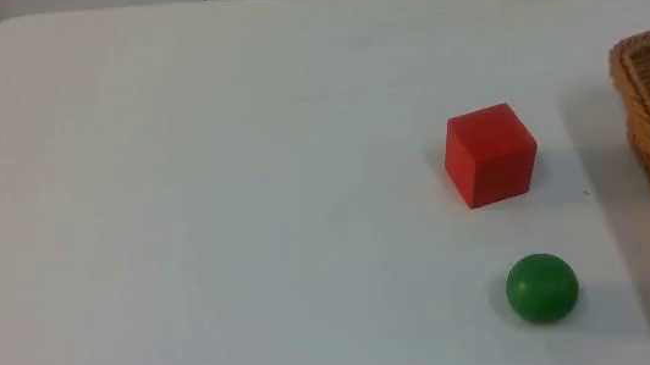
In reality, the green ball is 4.3 cm wide.
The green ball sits 45.4 cm from the camera.
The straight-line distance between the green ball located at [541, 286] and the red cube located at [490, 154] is 10.8 cm.
